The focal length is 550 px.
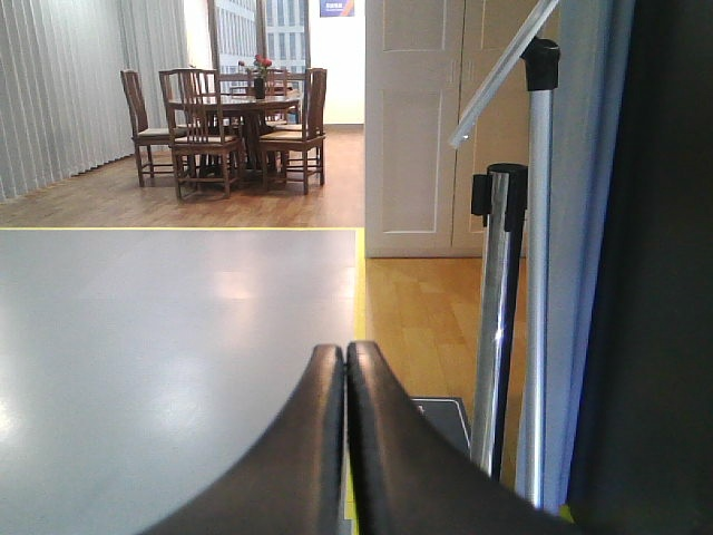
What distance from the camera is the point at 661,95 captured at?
824mm

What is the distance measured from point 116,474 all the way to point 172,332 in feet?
2.399

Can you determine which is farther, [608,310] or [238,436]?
[238,436]

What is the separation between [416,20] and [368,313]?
1.418m

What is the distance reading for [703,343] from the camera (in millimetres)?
755

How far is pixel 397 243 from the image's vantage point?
298.0 cm

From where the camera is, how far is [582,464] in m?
1.130

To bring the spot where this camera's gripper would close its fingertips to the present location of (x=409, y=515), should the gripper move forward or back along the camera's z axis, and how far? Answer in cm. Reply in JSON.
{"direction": "back", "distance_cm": 6.0}

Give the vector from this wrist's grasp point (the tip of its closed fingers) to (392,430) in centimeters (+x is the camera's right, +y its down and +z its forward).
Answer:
(0.7, -0.2, -3.9)

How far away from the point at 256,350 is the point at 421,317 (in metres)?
0.709

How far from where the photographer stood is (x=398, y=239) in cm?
297.9

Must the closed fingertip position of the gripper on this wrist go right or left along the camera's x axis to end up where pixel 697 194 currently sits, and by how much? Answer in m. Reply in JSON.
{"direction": "right", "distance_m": 0.495}

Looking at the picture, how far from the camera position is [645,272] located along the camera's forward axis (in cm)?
86.7

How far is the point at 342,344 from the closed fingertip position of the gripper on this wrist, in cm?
185.9

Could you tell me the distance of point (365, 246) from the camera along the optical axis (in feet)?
9.807

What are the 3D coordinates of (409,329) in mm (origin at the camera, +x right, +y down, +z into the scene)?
(266, 347, 2173)

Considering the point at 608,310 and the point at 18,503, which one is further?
the point at 18,503

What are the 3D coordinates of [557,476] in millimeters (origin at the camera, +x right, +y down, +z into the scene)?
(460, 502, 1180)

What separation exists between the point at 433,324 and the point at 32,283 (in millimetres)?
1930

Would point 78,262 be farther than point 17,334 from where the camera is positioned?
Yes

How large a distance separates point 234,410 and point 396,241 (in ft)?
5.093

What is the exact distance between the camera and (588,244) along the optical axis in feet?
3.134

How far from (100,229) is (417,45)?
87.78 inches

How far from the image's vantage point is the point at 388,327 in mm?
2196

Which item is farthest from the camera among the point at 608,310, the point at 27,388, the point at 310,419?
the point at 27,388

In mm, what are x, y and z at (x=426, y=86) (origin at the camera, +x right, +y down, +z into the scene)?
(418, -776, 2740)

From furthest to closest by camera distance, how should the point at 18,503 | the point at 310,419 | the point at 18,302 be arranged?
1. the point at 18,302
2. the point at 18,503
3. the point at 310,419
